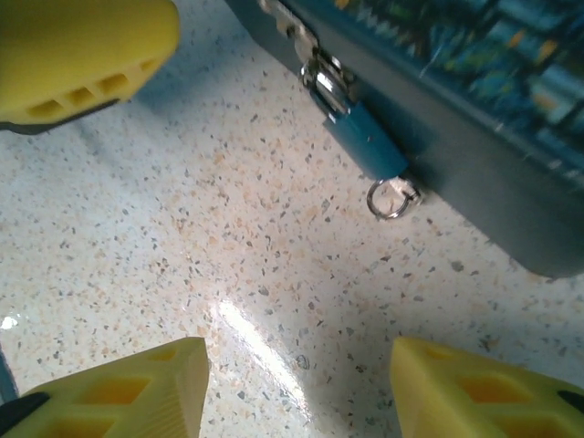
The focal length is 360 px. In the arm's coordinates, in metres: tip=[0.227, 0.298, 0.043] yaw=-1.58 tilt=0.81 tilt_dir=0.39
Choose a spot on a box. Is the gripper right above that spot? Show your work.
Box: at (474, 155)
Going straight down, the gripper lands at: (337, 346)
Offset right in the image ≈ 0.045 m
Offset up in the image ≈ 0.035 m
Image right, in the arm's axes = (cos(yaw), sin(yaw)) = (cos(-1.58), sin(-1.58)) = (-0.009, -1.000)
Image up, in the arm's axes = (-sin(yaw), cos(yaw)) = (1.000, -0.009)
Move = offset right * image right + offset up * image up = 0.045 * (-0.009, -1.000) + 0.035 * (1.000, -0.009) = (0.035, -0.045) m
New position = tip + move = (0.227, 0.298) + (0.035, -0.045) = (0.262, 0.253) m
Distance to move = sqrt(0.035^2 + (-0.045)^2) = 0.057 m
Lined up (within 0.02 m)? 0.057 >= 0.02, so no
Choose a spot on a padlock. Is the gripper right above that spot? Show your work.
Padlock: at (360, 137)
Going straight down, the gripper lands at: (337, 346)
Offset right in the image ≈ 0.019 m
Offset up in the image ≈ 0.060 m
Image right, in the arm's axes = (cos(yaw), sin(yaw)) = (cos(-1.58), sin(-1.58)) = (-0.009, -1.000)
Image up, in the arm's axes = (-sin(yaw), cos(yaw)) = (1.000, -0.009)
Move = offset right * image right + offset up * image up = 0.019 * (-0.009, -1.000) + 0.060 * (1.000, -0.009) = (0.060, -0.020) m
New position = tip + move = (0.227, 0.298) + (0.060, -0.020) = (0.287, 0.278) m
Distance to move = sqrt(0.060^2 + (-0.020)^2) = 0.063 m
Lined up (within 0.02 m)? 0.063 >= 0.02, so no
